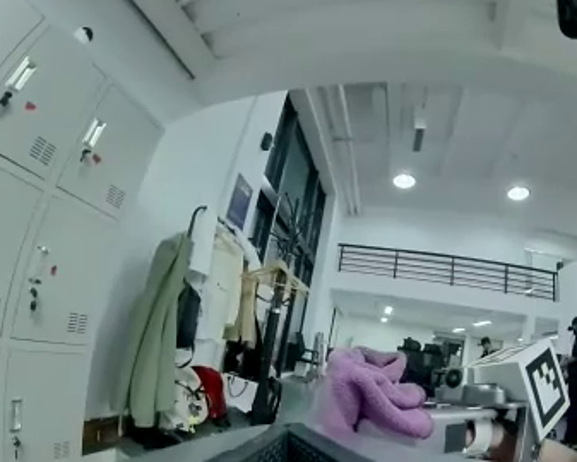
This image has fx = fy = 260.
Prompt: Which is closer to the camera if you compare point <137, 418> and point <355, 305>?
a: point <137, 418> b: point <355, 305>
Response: a

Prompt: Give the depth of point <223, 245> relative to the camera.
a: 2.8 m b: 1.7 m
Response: b

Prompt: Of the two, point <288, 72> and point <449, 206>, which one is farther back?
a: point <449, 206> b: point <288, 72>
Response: a

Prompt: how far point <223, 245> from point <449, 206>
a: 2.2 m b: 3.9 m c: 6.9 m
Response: c

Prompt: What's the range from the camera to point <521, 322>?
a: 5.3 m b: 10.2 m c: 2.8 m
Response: a

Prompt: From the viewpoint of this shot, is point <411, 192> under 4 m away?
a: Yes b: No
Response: b

